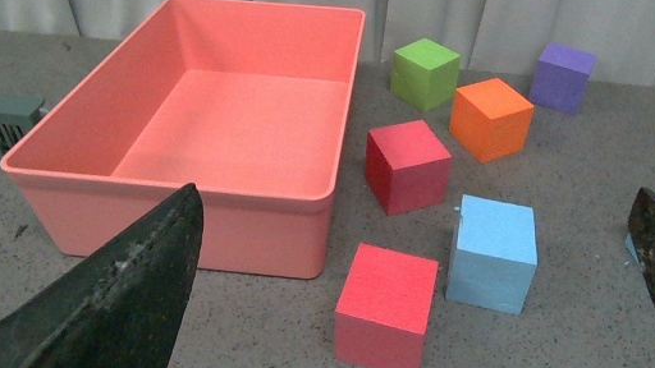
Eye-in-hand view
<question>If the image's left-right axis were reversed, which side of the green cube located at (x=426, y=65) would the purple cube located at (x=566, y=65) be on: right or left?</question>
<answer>left</answer>
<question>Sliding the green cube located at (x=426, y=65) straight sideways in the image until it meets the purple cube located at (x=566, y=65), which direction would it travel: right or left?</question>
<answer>right</answer>
